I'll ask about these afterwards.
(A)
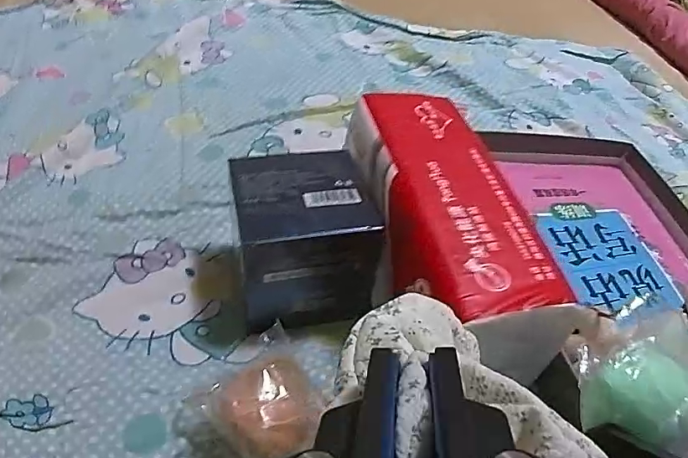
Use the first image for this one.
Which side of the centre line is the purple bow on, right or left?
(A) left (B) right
(A)
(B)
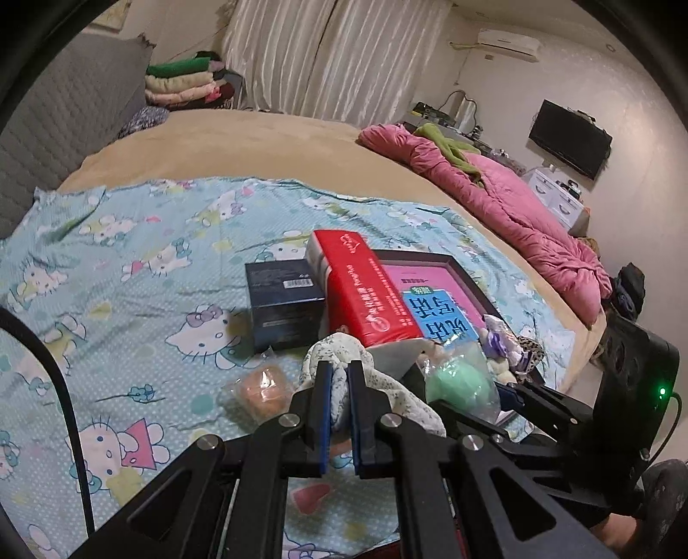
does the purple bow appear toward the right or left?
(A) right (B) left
(B)
